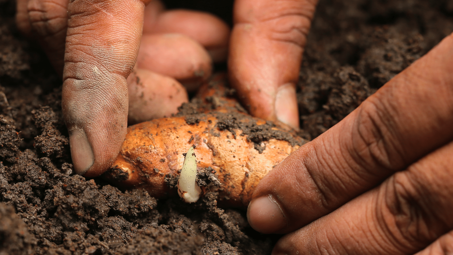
The direct distance between point [101, 127] and the pale white sprout near [189, 179] works out to three centimetres.
The distance between the lens and point [101, 127] is ten centimetres.
The pale white sprout near [189, 179] is at a depth of ten centimetres.
Point [14, 158] sits eleven centimetres from the camera.
Point [38, 202] is at a depth of ten centimetres.
